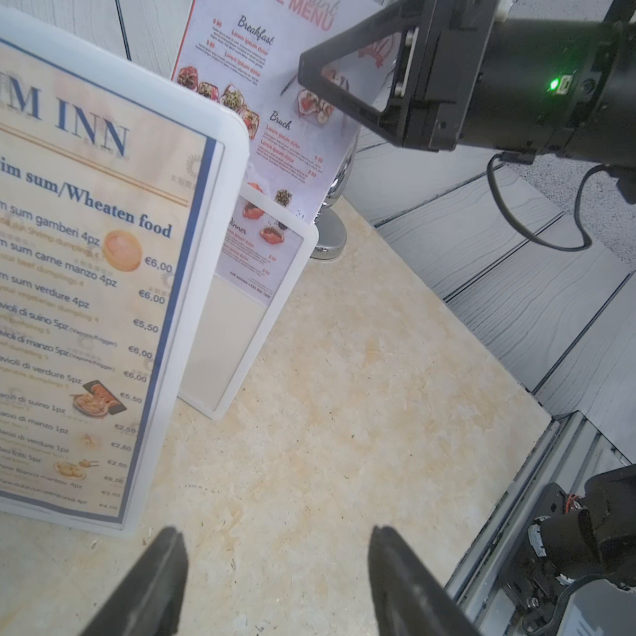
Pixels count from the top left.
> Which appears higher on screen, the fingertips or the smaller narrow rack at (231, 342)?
the smaller narrow rack at (231, 342)
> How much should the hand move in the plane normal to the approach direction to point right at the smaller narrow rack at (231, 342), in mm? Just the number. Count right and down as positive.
[-34, 68]
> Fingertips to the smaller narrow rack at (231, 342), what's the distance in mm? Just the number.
246
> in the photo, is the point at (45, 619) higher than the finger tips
no
